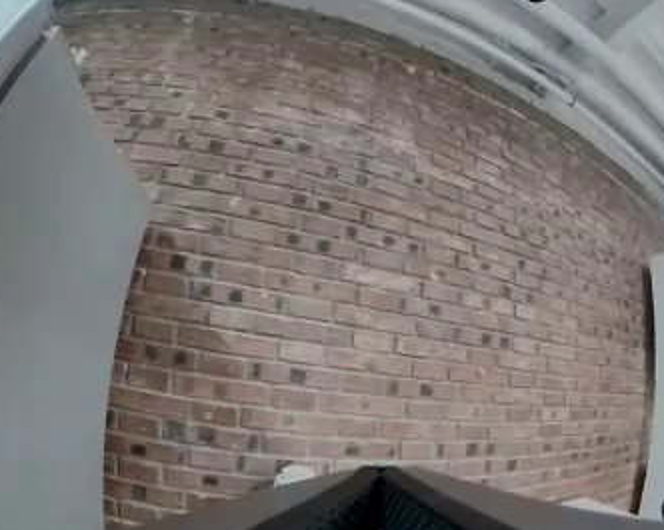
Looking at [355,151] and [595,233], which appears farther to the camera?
[595,233]

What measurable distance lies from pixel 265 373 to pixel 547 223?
1120 mm

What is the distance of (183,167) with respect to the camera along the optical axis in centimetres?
79.6

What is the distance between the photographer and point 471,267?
87.3 centimetres

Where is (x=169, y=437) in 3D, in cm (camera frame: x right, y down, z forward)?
(-39.2, 37.9, 59.7)

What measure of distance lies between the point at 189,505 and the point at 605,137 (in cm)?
226.6

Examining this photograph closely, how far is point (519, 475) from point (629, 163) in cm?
182.7

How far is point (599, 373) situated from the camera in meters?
0.873

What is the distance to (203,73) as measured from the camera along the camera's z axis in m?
0.902

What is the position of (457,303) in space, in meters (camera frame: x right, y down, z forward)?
(0.362, 0.103, 0.828)

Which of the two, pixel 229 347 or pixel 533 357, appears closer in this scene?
pixel 229 347

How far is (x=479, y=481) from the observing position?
0.677 m

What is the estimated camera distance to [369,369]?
72.6 centimetres

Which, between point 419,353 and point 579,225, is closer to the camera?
point 419,353

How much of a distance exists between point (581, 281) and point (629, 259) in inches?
19.79

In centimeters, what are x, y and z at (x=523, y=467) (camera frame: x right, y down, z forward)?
(60.7, 63.3, 71.0)

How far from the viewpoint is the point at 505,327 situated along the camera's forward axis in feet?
2.753

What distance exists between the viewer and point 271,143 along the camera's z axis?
0.863 meters

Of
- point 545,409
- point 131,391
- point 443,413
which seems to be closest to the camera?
point 131,391

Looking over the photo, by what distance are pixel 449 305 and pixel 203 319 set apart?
65.4 centimetres

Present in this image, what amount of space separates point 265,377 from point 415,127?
90.8cm

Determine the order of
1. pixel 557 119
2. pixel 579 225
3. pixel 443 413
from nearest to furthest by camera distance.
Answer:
pixel 443 413 < pixel 579 225 < pixel 557 119

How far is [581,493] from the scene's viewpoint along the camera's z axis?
2.323 ft
